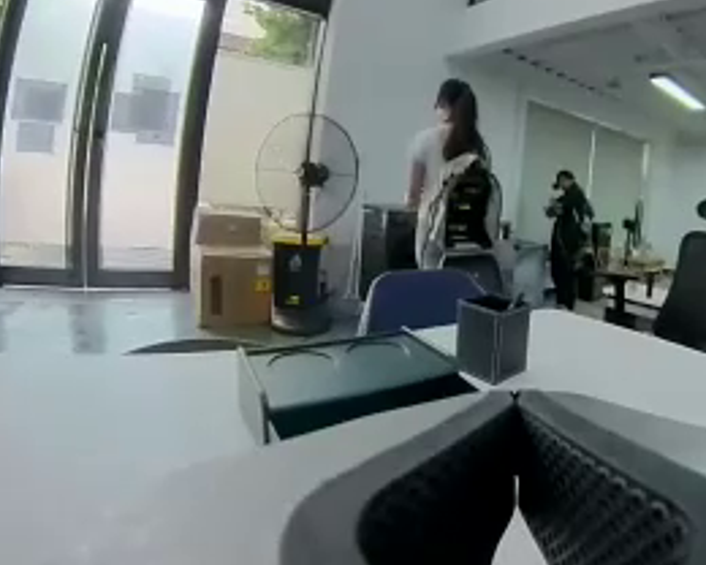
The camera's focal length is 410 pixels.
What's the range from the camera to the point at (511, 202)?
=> 4.58 m
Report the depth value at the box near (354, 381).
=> 0.50 m
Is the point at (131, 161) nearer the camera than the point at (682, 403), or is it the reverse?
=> The point at (682, 403)
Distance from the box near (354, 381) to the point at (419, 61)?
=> 3.94 m
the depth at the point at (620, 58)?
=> 3.23 m
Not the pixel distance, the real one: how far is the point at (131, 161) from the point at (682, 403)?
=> 3.75 m
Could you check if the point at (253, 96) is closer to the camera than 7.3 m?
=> Yep
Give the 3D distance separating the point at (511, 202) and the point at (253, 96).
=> 3.07 m
